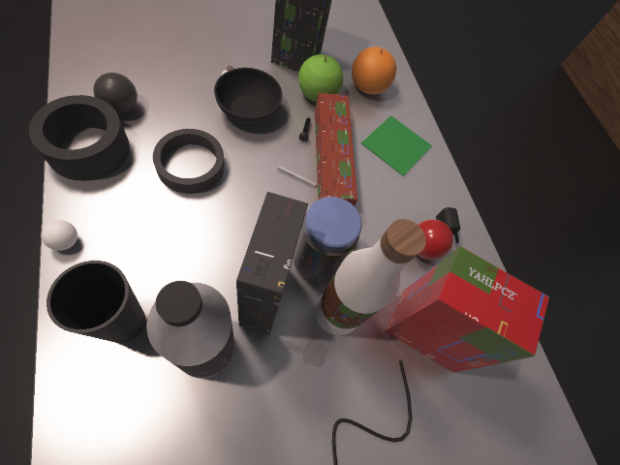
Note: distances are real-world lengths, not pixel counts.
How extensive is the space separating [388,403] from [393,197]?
291mm

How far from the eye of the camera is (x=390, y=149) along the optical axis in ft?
2.021

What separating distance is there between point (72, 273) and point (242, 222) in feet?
0.719

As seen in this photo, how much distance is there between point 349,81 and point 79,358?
0.581m

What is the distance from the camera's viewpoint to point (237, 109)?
23.62 inches

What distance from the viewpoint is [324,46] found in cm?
70.3

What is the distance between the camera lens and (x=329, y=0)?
0.588m

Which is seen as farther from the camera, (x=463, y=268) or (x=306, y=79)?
(x=306, y=79)

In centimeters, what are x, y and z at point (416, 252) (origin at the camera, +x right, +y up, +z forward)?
(7.8, -1.5, 27.7)

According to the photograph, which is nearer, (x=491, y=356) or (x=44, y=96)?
(x=491, y=356)

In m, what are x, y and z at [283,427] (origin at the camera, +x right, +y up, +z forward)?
(-0.030, -0.218, 0.420)

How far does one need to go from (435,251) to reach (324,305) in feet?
0.573

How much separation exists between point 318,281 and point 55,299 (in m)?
0.289

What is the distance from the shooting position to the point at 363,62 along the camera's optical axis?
24.13 inches

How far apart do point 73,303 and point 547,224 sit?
1.545m

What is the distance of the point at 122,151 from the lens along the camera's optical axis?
0.519m

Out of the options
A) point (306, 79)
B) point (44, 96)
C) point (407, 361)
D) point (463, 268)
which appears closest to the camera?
point (463, 268)

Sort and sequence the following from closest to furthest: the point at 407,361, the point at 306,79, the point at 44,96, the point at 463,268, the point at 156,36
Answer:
the point at 463,268, the point at 407,361, the point at 306,79, the point at 156,36, the point at 44,96

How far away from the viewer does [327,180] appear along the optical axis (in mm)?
523

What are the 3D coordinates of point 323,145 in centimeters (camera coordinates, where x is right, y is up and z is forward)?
(1.9, 12.6, 54.9)

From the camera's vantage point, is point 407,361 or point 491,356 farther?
point 407,361

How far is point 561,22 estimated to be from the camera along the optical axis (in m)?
2.032

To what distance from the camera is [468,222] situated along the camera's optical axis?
1.904 ft
